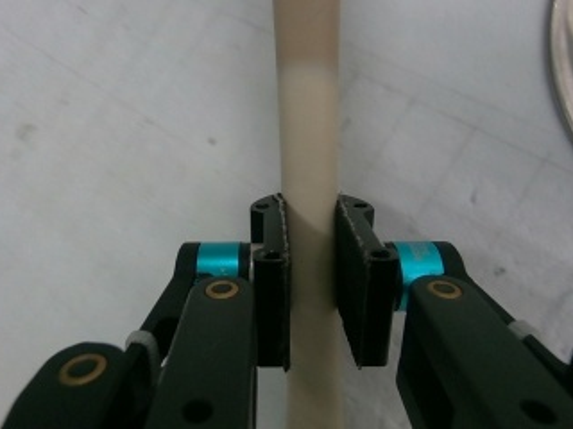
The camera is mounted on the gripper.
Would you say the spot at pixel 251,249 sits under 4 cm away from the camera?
No.
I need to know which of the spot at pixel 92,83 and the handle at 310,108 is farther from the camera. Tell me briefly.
I think the spot at pixel 92,83.
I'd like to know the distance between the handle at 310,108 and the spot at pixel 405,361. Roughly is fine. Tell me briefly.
About 6 cm, straight-line.
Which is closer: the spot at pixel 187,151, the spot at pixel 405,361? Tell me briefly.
It's the spot at pixel 405,361.
